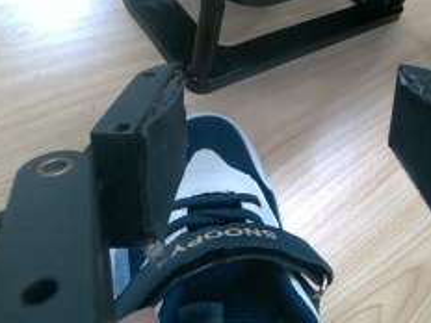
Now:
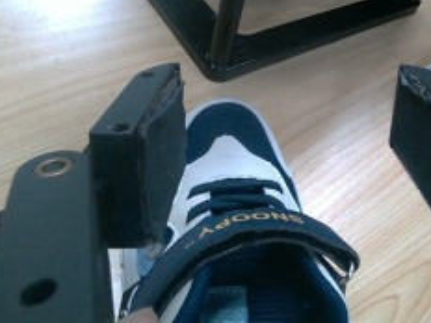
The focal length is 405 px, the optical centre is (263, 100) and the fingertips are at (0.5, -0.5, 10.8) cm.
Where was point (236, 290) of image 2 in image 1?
[213, 306]
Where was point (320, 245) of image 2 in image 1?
[293, 261]
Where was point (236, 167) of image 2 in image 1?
[215, 182]
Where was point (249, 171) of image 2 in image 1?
[228, 185]
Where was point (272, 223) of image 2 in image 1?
[244, 240]
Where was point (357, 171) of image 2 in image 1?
[340, 180]
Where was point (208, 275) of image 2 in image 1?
[180, 294]
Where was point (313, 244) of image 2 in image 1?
[286, 259]
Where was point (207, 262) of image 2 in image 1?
[178, 281]
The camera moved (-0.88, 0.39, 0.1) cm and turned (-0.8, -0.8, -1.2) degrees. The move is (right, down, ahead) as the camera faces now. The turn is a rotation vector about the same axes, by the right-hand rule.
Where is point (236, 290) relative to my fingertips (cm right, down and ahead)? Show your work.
Same point in image 1: (213, 306)
Lens distortion: small
Corrected for the turn = (213, 306) rotated by (0.8, 0.8, 1.2) degrees = (215, 298)
Shift in x = 215 - 236 = -21 px
Pixels from centre = 215 - 263 = -48 px
Depth = (focal length * move right - pixels from centre * move ahead) / shift = (405 * (-0.88) - (-48) * 0.1) / (-21) = (-356.4 - (-4.8)) / (-21) = -351.6 / (-21) = 16.7 cm
Right of the camera = (x - centre x) * depth / focal length = (236 - 263) * 16.7 / 405 = -1.1 cm
Down from the camera = (y - centre y) * depth / focal length = (290 - 100) * 16.7 / 405 = 7.8 cm
From the fingertips = (right, down, depth) - fingertips = (-1.1, 7.8, 16.7) - (0.5, -0.5, 10.8) = (-1.6, 8.3, 5.9) cm
Between the fingers? no
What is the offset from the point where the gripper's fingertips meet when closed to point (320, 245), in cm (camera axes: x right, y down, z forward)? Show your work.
Same point in image 1: (293, 261)
Lens distortion: small
Corrected for the turn = (293, 261) rotated by (0.8, 0.8, 1.2) degrees = (295, 255)
Shift in x = 295 - 320 = -25 px
Pixels from centre = 295 - 263 = 32 px
Depth = (focal length * move right - pixels from centre * move ahead) / shift = (405 * (-0.88) - 32 * 0.1) / (-25) = (-356.4 - 3.2) / (-25) = -359.6 / (-25) = 14.4 cm
Right of the camera = (x - centre x) * depth / focal length = (320 - 263) * 14.4 / 405 = 2.0 cm
Down from the camera = (y - centre y) * depth / focal length = (245 - 100) * 14.4 / 405 = 5.2 cm
From the fingertips = (right, down, depth) - fingertips = (2.0, 5.2, 14.4) - (0.5, -0.5, 10.8) = (1.5, 5.7, 3.6) cm
Between the fingers? no
